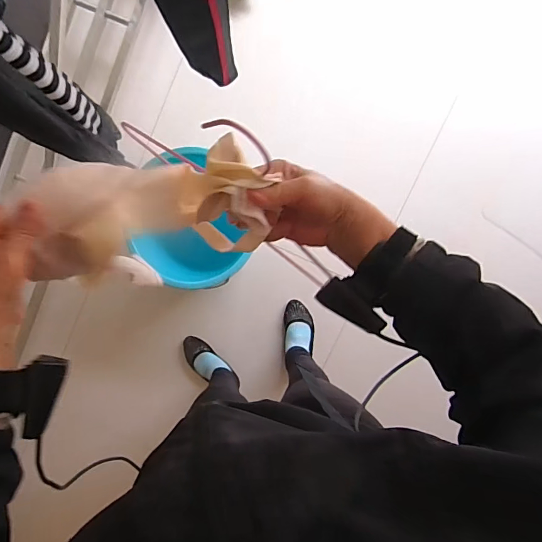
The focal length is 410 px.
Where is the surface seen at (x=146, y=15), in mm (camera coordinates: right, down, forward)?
(-355, -707, 1183)

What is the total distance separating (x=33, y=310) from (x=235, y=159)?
1099 millimetres

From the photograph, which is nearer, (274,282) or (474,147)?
(274,282)

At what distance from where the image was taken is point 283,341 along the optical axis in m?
1.339

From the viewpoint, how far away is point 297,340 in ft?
4.199

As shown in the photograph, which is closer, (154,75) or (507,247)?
(154,75)

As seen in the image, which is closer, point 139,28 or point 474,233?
point 139,28

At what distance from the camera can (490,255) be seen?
2.064 metres

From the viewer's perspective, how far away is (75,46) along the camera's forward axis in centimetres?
119.8

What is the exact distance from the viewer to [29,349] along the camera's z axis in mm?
1294

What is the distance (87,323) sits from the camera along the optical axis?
133.1 centimetres

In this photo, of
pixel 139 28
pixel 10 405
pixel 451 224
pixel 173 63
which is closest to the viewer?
pixel 10 405

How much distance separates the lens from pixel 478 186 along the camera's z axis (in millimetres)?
2012

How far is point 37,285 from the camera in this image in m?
1.181

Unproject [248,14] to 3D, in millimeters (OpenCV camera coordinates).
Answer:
(-79, -781, 1333)

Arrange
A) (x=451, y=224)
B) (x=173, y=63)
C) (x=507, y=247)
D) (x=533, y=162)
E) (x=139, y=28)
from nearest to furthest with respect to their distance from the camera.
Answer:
(x=139, y=28) < (x=173, y=63) < (x=533, y=162) < (x=507, y=247) < (x=451, y=224)

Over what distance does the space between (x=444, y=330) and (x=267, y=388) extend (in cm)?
107.6

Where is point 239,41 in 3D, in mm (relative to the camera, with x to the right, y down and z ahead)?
(-111, -730, 1386)

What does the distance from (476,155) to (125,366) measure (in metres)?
1.754

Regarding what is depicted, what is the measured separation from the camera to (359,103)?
1409 millimetres

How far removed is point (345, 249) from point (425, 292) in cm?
8.4

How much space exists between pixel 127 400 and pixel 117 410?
54 mm

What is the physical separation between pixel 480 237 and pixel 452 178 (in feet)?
1.053
